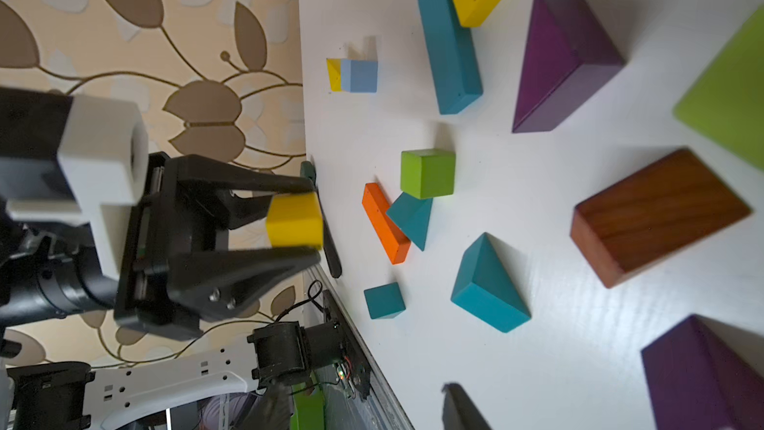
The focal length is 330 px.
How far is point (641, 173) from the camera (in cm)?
11.9
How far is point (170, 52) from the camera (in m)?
0.601
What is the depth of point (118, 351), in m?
0.767
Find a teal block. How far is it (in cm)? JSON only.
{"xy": [487, 296], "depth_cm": 19.7}
